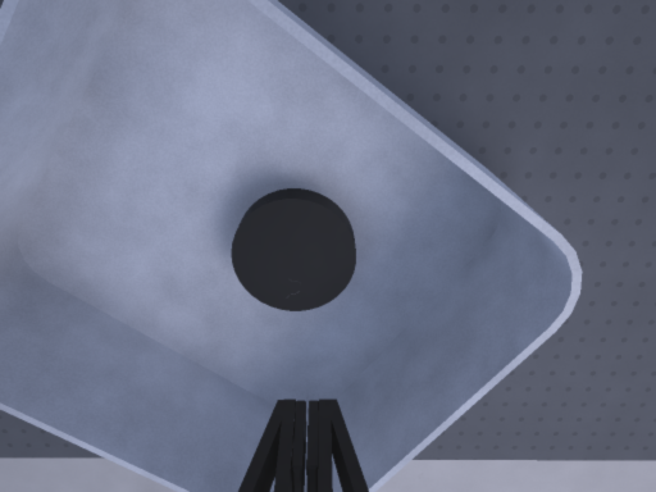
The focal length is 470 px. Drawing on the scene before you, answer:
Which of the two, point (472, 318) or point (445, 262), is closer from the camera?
point (472, 318)

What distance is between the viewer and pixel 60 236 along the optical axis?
0.21m

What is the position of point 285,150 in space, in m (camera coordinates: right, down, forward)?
(-0.018, -0.039, 0.194)

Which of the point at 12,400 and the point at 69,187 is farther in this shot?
the point at 69,187

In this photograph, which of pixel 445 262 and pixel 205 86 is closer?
pixel 205 86

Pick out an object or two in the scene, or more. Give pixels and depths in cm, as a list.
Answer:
- cap (294, 250): 19.7 cm
- bin (160, 210): 20.5 cm

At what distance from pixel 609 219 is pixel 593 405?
10.8cm

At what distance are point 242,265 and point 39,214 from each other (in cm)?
9.2

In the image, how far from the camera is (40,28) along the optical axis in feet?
0.42

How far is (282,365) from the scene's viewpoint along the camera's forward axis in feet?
0.79

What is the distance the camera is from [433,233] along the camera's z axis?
20.9cm

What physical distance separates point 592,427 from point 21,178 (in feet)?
0.99

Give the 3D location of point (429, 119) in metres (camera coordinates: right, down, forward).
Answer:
(0.041, -0.051, 0.191)

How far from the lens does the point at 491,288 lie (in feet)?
0.62

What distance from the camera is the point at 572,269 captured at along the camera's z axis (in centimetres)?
14.3

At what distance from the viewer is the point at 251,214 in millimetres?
191

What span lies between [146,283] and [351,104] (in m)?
0.12

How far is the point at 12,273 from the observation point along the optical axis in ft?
0.67
